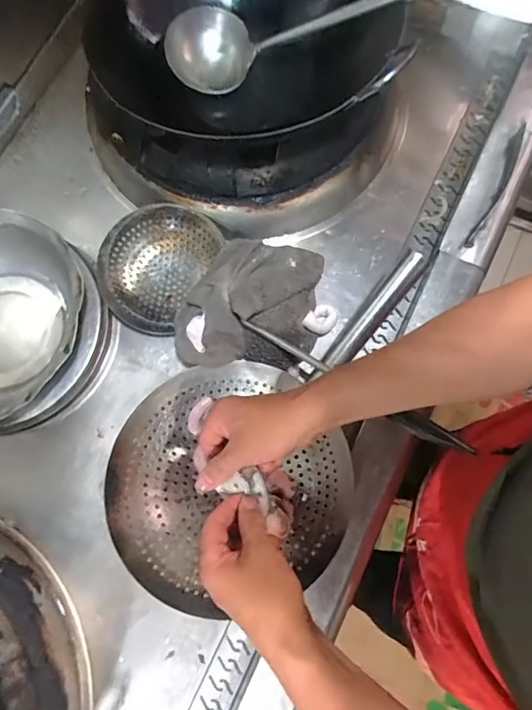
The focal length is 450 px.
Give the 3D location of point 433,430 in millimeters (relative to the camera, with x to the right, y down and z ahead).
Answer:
(191, 86, 512)

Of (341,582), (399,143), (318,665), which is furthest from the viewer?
(399,143)

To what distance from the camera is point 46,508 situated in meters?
0.631

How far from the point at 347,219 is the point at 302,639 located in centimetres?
58.2

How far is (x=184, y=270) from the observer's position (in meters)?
0.712

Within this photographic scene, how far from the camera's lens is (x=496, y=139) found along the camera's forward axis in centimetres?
71.3

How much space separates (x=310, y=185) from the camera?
2.220 feet

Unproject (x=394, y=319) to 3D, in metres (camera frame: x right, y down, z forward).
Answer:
(0.196, -0.054, 0.686)

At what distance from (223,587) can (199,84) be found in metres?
0.705

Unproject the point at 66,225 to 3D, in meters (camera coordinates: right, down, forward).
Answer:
(-0.324, -0.210, 0.731)

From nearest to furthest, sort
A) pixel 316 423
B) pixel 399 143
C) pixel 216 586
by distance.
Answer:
1. pixel 216 586
2. pixel 316 423
3. pixel 399 143

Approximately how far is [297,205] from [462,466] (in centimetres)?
43.6

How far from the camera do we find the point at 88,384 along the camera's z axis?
66.5 centimetres

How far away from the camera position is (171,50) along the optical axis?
26.52 inches

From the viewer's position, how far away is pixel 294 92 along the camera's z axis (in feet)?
2.350

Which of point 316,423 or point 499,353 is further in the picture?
point 316,423

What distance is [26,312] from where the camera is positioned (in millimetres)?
670

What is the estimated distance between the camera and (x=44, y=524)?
62.6 cm

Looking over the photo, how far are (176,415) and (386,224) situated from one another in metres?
0.442

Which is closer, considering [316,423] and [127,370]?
[316,423]

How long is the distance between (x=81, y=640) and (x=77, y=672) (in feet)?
0.113

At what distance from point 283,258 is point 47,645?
0.586 metres
